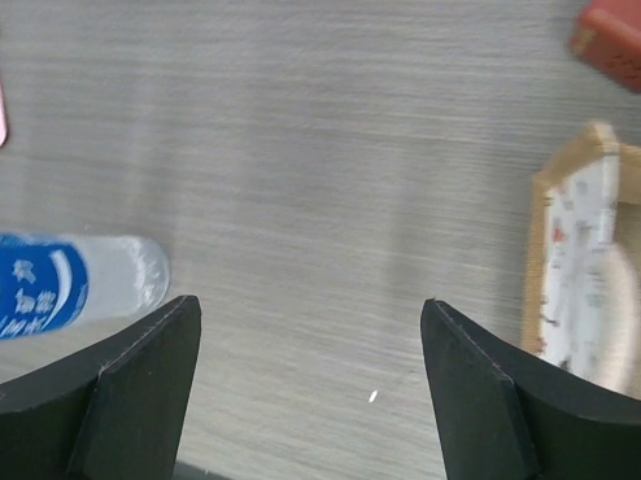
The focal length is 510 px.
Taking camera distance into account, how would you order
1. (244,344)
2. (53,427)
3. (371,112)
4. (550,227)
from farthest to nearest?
(244,344) > (371,112) > (550,227) > (53,427)

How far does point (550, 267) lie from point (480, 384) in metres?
0.248

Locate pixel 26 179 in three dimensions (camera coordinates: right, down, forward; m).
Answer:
(-0.271, -0.056, 0.464)

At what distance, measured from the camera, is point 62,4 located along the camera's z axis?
45.1 centimetres

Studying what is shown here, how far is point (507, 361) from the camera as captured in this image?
0.094 meters

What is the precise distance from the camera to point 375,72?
366mm

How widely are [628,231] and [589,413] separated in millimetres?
298

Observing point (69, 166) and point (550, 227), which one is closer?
point (550, 227)

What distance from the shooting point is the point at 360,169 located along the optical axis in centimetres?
36.9

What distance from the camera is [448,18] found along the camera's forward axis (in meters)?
0.350

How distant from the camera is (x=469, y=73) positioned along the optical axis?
34.6 cm

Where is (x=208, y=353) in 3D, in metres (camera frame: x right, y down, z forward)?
(-0.090, 0.091, 0.407)

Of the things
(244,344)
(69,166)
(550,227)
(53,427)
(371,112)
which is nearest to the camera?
(53,427)

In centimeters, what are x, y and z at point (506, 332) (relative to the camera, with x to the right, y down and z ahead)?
(12.5, 6.2, 33.9)

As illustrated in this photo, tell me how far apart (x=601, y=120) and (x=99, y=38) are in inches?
15.80

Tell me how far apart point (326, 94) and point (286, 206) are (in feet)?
0.291

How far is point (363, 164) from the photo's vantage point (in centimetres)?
36.8

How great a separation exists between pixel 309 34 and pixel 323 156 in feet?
0.304

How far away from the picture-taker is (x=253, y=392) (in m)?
0.395

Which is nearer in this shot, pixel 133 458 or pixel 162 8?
pixel 133 458

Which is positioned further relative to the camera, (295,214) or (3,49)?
(3,49)

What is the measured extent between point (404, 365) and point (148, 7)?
1.163 feet

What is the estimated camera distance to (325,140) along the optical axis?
0.377 m
